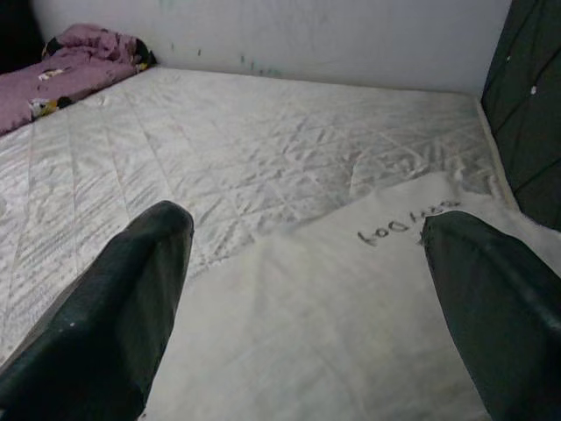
Operator: Determine whether pixel (527, 94) or the pillow at (351, 308) is closer to the camera.
Robot: pillow at (351, 308)
Operator: What's the depth of pixel (397, 220) in this frame, in millimeters?
Robot: 415
Operator: Which of pixel (383, 346) and pixel (314, 245) is at the greater distance from the camera?
Robot: pixel (314, 245)
Operator: Along the viewing direction, how far away is pixel (241, 294), in millimeters?
Robot: 345
Operator: Looking at this photo, is pixel (410, 338) or pixel (433, 127) farther from where the picture was taken?
Robot: pixel (433, 127)
Operator: Between pixel (241, 294) and the pillow at (351, 308), what's the distance, in millimeters?
Robot: 105
